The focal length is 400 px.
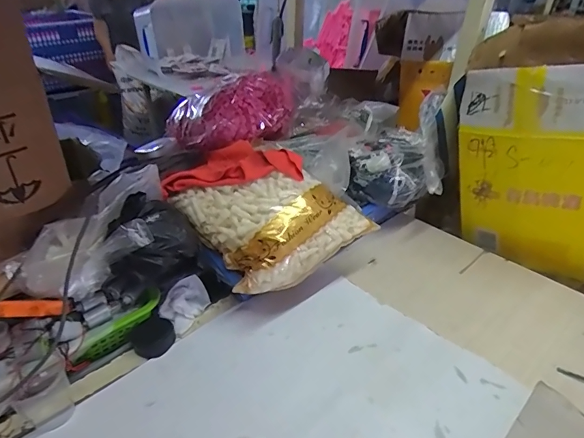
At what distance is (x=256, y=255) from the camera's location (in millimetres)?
570

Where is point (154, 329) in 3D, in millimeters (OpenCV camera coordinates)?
(-198, 160, 577)

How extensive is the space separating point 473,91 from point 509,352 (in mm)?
418

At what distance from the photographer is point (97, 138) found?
0.723 m

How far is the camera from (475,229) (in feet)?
2.665

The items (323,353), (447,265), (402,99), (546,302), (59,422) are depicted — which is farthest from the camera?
(402,99)

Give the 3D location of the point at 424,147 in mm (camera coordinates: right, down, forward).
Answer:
(259, -141, 784)

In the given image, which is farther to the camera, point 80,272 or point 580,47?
point 580,47

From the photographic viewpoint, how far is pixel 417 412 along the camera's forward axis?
0.488 metres

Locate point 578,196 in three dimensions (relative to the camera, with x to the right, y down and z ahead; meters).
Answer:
(0.466, -0.036, 0.651)

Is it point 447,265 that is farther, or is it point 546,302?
point 447,265

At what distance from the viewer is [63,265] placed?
477 mm

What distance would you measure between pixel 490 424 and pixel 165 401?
0.391 m

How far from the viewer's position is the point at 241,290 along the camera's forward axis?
57.8cm

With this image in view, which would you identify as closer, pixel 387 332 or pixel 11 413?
pixel 11 413

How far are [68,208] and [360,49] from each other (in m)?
1.268

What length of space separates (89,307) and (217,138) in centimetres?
33.0

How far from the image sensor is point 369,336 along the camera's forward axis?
59.2 cm

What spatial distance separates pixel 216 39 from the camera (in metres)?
2.104

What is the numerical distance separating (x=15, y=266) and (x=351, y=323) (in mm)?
468

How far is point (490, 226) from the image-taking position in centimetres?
78.3

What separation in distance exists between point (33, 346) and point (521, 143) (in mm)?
754

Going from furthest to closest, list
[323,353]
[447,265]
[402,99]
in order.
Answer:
[402,99] → [447,265] → [323,353]
